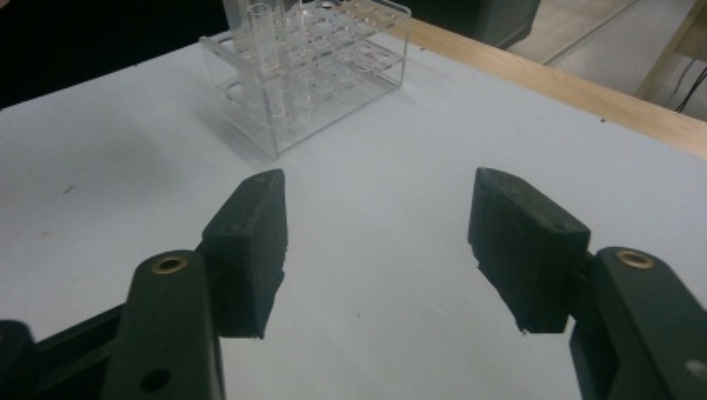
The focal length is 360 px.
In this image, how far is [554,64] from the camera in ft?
5.776

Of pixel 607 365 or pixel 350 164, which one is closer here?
pixel 607 365

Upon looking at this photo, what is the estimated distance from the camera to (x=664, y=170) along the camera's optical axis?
27.7 cm

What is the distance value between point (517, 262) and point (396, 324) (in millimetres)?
129

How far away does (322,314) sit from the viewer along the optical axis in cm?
20.2

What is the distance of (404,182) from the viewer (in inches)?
10.63

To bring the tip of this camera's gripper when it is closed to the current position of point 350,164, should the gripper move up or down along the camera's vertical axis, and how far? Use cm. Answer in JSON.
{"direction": "up", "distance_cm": 3.4}

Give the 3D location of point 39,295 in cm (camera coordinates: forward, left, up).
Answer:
(20.9, 18.2, -5.6)

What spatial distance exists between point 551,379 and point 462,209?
0.371 ft

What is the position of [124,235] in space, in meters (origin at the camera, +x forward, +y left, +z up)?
(0.238, 0.151, -0.024)

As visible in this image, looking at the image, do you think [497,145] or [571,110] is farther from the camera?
[571,110]

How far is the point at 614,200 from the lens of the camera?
0.257 m

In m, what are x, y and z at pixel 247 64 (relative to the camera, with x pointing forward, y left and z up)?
(0.243, 0.071, 0.091)

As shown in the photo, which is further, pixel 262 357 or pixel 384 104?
pixel 384 104

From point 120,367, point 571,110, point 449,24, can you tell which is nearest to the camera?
point 120,367

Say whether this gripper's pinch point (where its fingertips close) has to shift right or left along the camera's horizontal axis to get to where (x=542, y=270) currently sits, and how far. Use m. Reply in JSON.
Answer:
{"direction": "right", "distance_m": 0.030}

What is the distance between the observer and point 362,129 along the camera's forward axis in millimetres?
313

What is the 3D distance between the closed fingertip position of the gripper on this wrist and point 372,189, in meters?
0.154

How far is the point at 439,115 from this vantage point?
326 millimetres

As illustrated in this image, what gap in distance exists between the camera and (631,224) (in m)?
0.243

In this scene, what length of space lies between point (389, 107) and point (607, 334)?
0.291m

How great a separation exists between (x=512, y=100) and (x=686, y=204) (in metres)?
0.155

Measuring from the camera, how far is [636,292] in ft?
0.199

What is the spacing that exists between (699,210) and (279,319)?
29.2 centimetres

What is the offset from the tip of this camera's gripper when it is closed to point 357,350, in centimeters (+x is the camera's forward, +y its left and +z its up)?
(7.6, 0.6, -7.2)

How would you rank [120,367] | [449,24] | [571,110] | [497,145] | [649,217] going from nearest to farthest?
[120,367], [649,217], [497,145], [571,110], [449,24]

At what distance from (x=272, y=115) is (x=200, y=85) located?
5.59 inches
